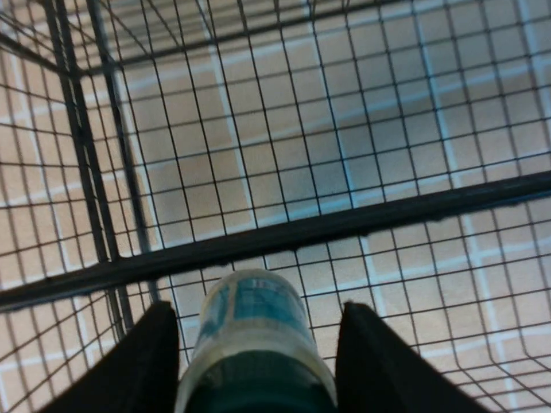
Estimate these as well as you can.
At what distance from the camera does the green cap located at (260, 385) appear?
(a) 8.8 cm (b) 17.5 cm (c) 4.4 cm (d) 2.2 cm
(a)
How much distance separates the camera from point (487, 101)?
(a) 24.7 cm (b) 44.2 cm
(a)
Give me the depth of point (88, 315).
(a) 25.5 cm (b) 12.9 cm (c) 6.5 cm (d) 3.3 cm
(a)
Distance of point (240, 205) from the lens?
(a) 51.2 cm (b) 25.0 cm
(b)
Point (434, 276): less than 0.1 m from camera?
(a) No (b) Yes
(a)
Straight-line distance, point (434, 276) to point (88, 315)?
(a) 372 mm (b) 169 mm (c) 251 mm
(b)
